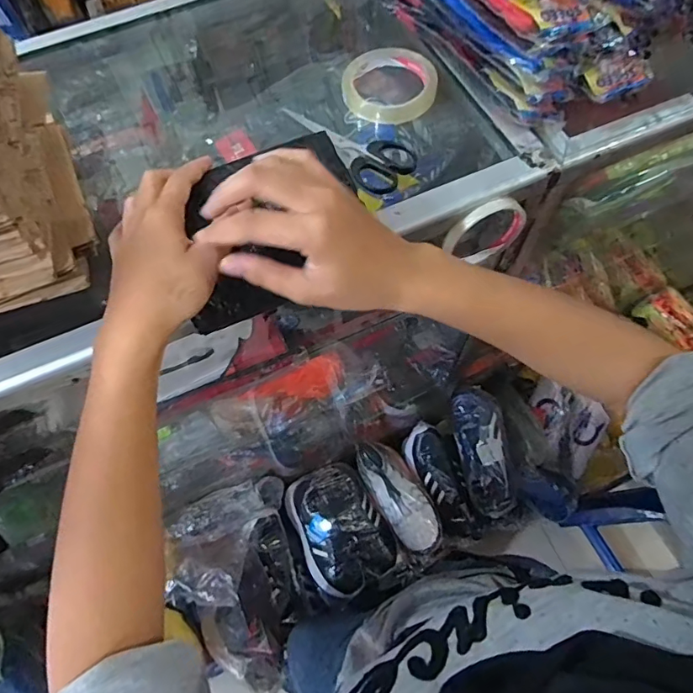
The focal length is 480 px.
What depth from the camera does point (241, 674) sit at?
905 mm

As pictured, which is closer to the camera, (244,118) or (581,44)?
(581,44)

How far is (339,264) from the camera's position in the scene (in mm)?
290

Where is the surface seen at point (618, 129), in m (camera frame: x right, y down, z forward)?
(0.275, -0.219, 0.488)

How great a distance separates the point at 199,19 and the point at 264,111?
146.9 centimetres

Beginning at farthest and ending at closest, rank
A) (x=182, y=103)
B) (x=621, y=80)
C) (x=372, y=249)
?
1. (x=182, y=103)
2. (x=621, y=80)
3. (x=372, y=249)

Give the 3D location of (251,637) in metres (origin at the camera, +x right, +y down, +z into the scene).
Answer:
(-0.179, 0.546, 0.904)

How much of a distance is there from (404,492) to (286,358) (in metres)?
0.59

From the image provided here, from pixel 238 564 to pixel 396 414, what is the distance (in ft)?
1.57

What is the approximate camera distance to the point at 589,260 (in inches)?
50.70

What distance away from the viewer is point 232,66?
1.85 metres

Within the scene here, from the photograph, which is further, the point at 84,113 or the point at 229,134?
the point at 84,113

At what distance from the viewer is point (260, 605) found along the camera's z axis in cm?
92.6

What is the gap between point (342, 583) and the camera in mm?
1035

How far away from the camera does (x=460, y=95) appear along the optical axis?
1.699ft

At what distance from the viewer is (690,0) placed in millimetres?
480

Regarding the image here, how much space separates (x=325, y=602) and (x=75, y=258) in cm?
91.2

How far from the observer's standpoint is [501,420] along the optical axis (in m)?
1.11

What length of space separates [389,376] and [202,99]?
1.25 meters

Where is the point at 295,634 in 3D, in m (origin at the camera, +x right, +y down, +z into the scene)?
(-0.086, 0.488, 0.818)

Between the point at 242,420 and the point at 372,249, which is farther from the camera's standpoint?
the point at 242,420

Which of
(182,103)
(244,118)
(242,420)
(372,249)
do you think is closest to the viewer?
(372,249)

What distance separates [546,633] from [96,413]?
282 mm
